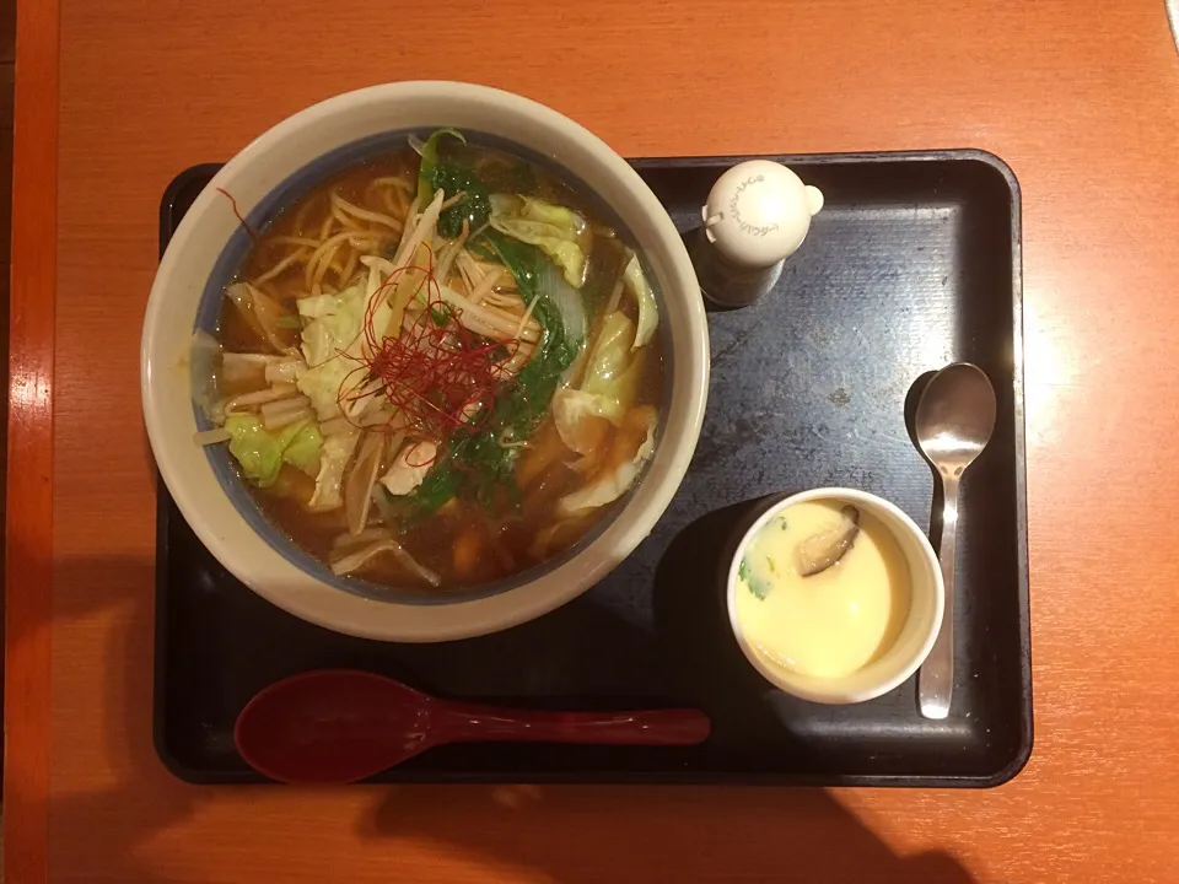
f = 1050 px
The real-world length of the black rectangular tray comes to approximately 15 inches.
The width across the white ceramic ramen bowl at 224,254 works out to 8 inches.
When the silver metal spoon at 951,456 is compared to the red plastic spoon at 414,725, the one with the greater longest dimension is the red plastic spoon.
A gripper closing on the white chawanmushi cup needs an opening of about 3 inches.
The depth of the white ceramic ramen bowl at 224,254 is 16 inches.
In this image, the depth of the white chawanmushi cup is roughly 16 inches.
